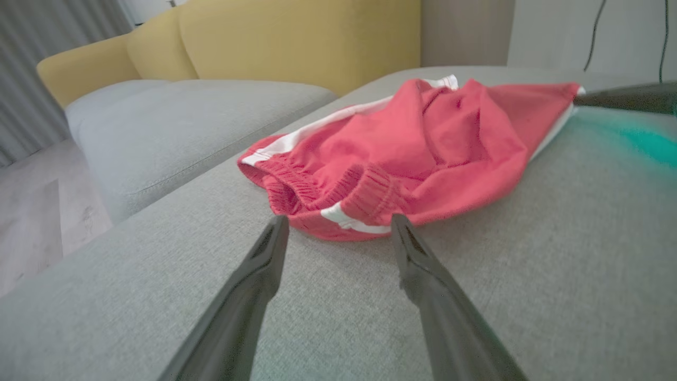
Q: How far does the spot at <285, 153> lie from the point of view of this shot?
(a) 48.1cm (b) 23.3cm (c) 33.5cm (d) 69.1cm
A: (b) 23.3cm
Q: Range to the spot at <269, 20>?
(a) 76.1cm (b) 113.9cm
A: (a) 76.1cm
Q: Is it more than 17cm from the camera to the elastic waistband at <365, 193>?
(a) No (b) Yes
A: (a) No
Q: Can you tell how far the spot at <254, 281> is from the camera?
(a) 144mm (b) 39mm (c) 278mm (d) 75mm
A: (d) 75mm
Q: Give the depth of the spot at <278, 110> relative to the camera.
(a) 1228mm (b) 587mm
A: (b) 587mm
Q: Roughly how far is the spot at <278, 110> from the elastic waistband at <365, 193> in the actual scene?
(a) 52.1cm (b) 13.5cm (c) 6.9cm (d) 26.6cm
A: (a) 52.1cm
